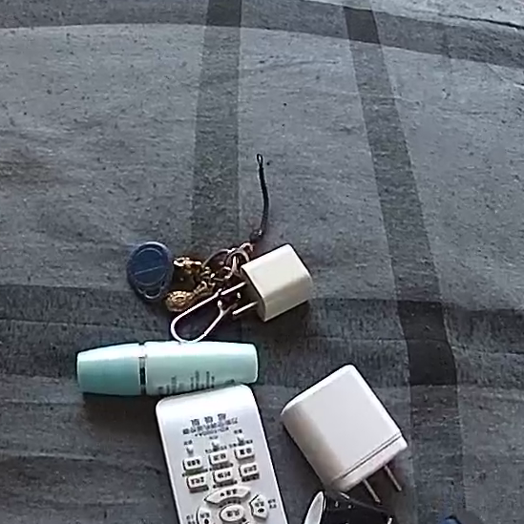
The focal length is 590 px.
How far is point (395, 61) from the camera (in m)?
0.414
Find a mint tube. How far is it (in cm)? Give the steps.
Pixel: (168, 367)
Endpoints: (75, 374), (257, 362)
Apparent size = √((257 - 75)² + (374 - 362)²) = 182 px
Actual size ≈ 8.8 cm
Depth = focal length × actual size / apparent size = 590 × 8.8 / 182 = 28.5 cm
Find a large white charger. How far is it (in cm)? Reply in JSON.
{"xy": [345, 428], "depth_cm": 26.8}
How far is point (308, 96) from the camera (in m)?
0.388
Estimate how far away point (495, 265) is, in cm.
33.3
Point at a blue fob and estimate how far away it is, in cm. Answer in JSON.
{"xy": [148, 269], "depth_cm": 31.8}
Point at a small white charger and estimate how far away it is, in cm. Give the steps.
Pixel: (278, 282)
Endpoints: (264, 254), (291, 309)
Apparent size = √((291 - 264)² + (309 - 254)²) = 61 px
Actual size ≈ 3.2 cm
Depth = focal length × actual size / apparent size = 590 × 3.2 / 61 = 31.0 cm
